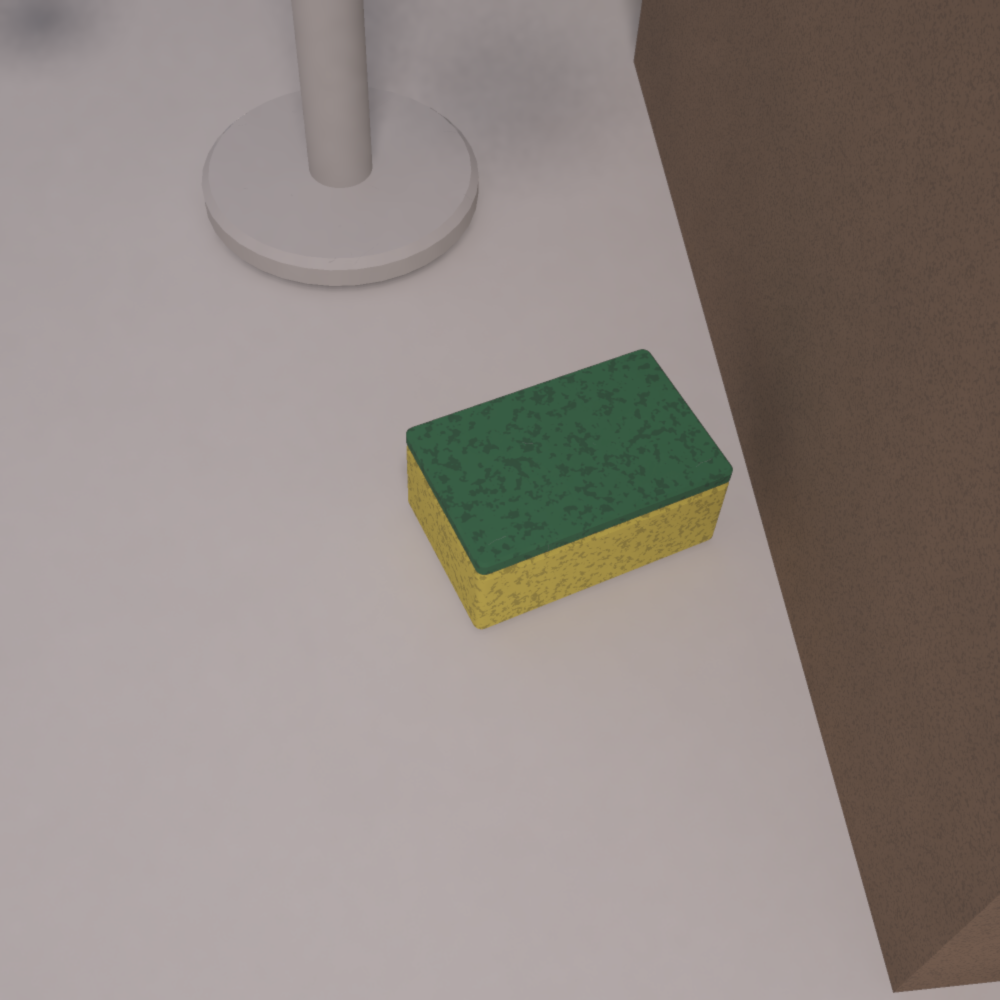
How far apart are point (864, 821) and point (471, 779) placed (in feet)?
0.358

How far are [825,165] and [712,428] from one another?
121 millimetres

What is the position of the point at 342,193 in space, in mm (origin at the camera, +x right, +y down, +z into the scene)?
(-60, -117, 485)

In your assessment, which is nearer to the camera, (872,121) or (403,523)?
(872,121)

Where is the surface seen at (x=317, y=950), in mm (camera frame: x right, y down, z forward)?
(-48, 118, 333)

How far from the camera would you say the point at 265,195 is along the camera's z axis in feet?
1.582

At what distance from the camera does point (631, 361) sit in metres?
0.408

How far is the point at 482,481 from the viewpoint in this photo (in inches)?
14.86

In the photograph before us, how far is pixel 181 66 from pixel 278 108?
0.067 meters

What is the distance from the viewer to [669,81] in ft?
1.646

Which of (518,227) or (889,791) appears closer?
(889,791)

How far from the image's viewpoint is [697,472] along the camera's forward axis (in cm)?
38.2

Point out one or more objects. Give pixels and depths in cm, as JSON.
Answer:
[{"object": "sponge", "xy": [564, 485], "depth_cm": 37.8}]

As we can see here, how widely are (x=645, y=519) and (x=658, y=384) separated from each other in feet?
0.157

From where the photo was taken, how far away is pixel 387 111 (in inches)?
20.25

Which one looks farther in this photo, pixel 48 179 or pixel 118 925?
pixel 48 179

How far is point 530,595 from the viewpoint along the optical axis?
0.386m

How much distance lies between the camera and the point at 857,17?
12.32 inches
